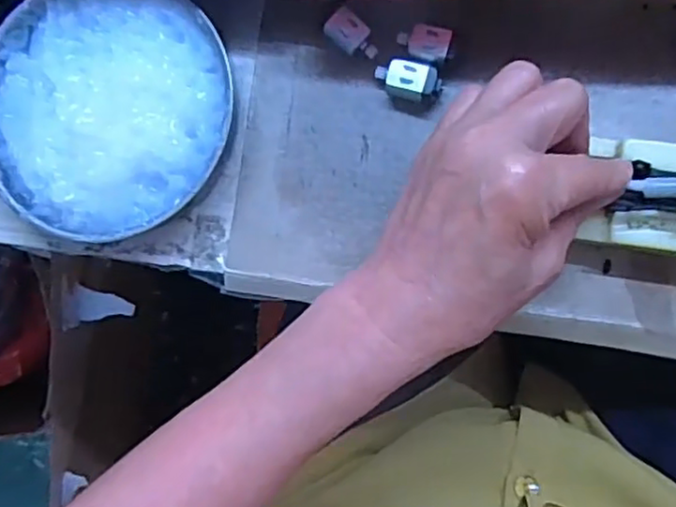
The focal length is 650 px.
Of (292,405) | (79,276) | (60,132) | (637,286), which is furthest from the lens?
(79,276)

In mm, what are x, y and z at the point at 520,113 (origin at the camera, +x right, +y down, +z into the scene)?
(69, -53, 240)

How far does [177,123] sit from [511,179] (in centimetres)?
18.5

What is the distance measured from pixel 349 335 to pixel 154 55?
181 mm

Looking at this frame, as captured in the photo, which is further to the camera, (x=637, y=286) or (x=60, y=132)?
(x=60, y=132)

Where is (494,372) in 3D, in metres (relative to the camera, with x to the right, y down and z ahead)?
(0.101, 0.077, 0.415)

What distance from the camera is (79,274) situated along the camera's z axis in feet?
2.283

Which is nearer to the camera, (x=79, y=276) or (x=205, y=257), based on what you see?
(x=205, y=257)

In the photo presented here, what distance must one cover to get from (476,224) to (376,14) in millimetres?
148

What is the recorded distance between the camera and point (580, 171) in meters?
0.239

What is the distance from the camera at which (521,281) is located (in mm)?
245

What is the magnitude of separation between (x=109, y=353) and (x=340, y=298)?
64.2cm

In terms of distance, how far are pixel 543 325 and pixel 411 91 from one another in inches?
5.22

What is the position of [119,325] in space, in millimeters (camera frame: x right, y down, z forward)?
(-270, 89, 839)

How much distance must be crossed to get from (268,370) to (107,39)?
194 mm

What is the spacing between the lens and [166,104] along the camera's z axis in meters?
0.333

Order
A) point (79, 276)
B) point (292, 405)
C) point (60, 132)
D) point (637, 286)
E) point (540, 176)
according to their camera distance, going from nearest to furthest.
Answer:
point (540, 176)
point (292, 405)
point (637, 286)
point (60, 132)
point (79, 276)

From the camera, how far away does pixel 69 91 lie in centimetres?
34.0

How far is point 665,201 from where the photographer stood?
0.280m

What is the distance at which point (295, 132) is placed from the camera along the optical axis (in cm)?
34.5

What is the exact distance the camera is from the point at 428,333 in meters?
0.247

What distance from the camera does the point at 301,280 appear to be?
0.341 m

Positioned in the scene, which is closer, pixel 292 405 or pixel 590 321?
pixel 292 405
